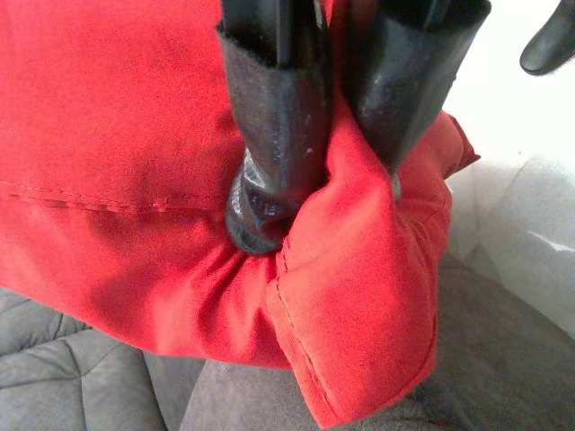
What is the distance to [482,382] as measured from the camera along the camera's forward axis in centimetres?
27.1

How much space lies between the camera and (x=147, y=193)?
0.090m

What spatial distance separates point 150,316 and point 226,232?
39mm

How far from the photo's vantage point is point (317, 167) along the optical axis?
0.209ft

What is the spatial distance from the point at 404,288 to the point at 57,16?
0.335ft

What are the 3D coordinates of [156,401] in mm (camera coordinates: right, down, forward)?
(-274, 376, 720)

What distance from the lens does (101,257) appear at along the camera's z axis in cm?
9.7

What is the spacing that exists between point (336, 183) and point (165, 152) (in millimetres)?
49

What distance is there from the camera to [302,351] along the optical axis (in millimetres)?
69

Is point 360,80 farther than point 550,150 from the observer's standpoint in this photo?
No

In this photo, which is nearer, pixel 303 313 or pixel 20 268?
pixel 303 313

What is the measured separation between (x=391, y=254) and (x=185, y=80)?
0.065 meters

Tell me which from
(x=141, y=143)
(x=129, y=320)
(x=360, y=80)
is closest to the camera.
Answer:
(x=360, y=80)

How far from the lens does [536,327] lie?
432 millimetres

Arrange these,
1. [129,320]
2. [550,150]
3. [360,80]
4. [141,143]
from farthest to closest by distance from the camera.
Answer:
[550,150] > [129,320] > [141,143] > [360,80]

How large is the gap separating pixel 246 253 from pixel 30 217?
0.057m

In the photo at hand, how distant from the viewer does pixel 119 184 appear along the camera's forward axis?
3.46 inches

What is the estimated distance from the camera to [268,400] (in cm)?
21.0

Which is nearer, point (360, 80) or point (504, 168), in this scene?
point (360, 80)

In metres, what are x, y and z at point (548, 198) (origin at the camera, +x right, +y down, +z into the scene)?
(0.443, -0.034, 0.601)

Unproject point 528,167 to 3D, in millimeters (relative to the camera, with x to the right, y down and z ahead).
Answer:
(426, -92, 626)

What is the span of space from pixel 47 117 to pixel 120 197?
0.027 metres

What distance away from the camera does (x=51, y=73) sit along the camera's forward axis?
8.7 centimetres
